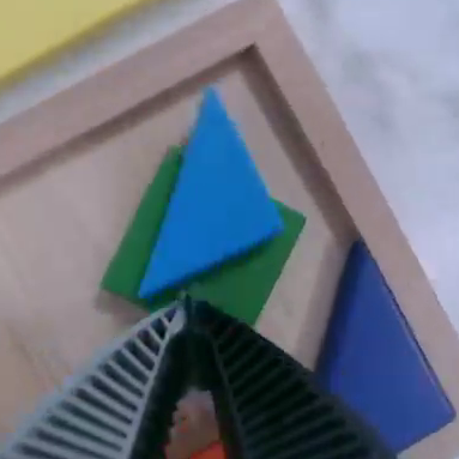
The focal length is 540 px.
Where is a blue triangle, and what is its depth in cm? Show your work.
Location: (222, 212)
Endpoints: (172, 192), (282, 228)
Apparent size = √((282 - 172)² + (228 - 192)²) = 116 px
Real size ≈ 2.6 cm
Distance from the camera = focal length × real size / apparent size = 540 × 2.6 / 116 = 12.1 cm
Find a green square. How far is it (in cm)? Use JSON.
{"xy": [239, 287], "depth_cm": 12.6}
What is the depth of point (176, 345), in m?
0.109
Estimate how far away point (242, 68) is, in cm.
12.9
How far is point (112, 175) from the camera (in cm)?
12.6
